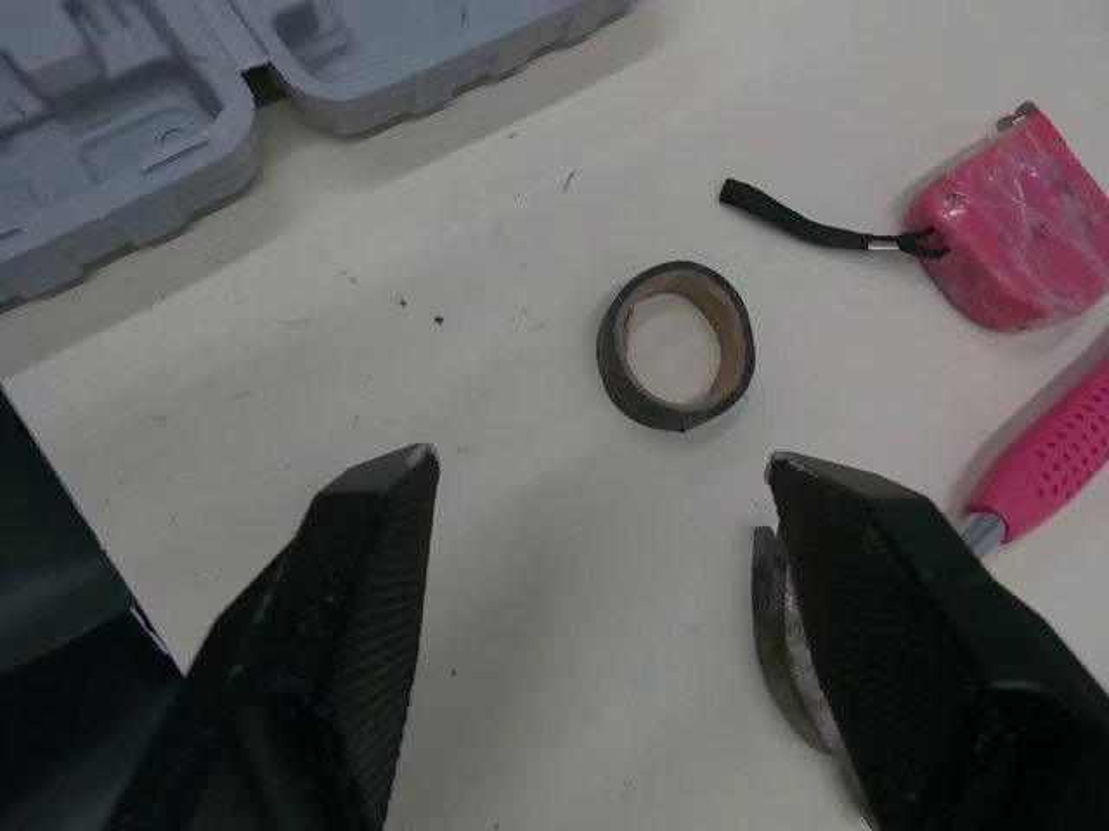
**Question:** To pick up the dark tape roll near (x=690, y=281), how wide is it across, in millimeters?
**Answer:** Close to 42 mm.

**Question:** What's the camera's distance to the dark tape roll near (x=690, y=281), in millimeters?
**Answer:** Around 180 mm.

